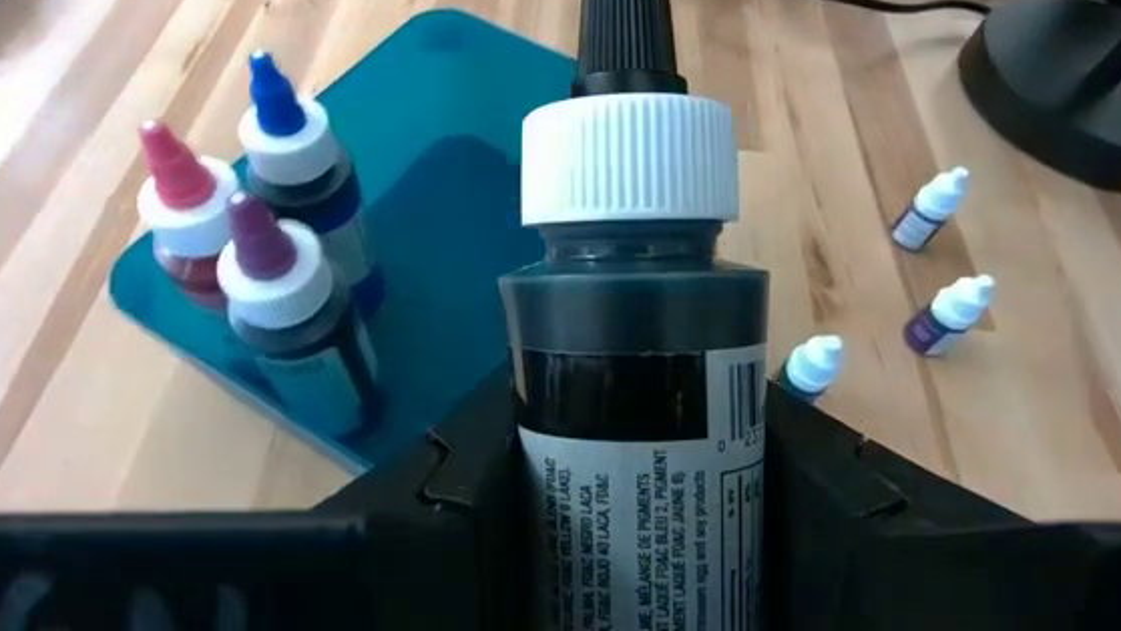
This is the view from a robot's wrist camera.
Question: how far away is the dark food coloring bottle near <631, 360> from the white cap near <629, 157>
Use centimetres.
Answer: 2.2 cm

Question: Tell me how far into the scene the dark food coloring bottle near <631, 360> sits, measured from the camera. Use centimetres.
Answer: 6.8 cm

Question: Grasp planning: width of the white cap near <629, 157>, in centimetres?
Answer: 1.4 cm

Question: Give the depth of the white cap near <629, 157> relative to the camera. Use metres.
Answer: 0.071 m

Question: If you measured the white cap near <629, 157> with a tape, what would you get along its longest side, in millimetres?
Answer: 26 mm

